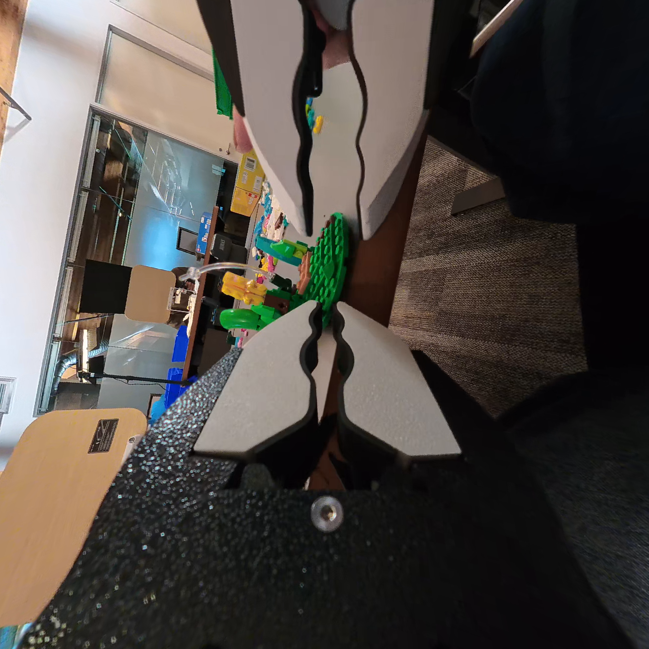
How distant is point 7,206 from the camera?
9.745ft

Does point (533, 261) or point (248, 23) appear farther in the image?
point (533, 261)

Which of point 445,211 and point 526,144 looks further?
point 445,211

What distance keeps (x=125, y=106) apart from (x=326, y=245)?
478.9 cm

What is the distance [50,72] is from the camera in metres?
3.010

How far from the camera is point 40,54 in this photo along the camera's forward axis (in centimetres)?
296.8

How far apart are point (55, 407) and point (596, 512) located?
4950 millimetres

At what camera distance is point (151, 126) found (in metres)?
3.383

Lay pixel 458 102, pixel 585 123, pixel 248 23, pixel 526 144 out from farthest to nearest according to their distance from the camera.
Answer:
pixel 458 102, pixel 526 144, pixel 585 123, pixel 248 23

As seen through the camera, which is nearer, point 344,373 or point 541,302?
point 344,373

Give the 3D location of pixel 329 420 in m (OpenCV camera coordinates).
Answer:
(0.003, 0.054, 0.154)

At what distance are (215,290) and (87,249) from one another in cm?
271.6

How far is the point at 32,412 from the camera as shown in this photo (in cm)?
321.0

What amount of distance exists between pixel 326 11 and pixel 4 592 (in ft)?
2.756

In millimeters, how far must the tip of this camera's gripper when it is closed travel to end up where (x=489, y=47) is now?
329

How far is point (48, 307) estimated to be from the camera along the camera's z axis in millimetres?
3187

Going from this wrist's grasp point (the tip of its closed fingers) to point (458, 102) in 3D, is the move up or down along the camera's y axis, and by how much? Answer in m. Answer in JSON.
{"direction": "up", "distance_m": 0.465}

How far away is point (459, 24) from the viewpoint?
8.8 centimetres

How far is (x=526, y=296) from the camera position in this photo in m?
0.743

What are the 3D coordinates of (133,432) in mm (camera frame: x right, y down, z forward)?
(-423, 240, 603)

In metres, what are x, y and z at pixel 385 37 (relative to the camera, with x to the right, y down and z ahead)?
(0.021, -0.098, 0.093)

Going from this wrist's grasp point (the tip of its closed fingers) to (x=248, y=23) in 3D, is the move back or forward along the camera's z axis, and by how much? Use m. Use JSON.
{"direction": "back", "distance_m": 0.046}

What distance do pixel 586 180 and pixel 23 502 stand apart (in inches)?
37.37

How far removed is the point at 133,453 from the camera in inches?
2.48

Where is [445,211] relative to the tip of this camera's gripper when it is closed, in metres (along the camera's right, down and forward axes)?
(0.476, -0.437, 0.932)

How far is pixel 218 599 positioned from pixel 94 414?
77.7 cm

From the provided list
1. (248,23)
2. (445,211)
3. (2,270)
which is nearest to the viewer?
(248,23)
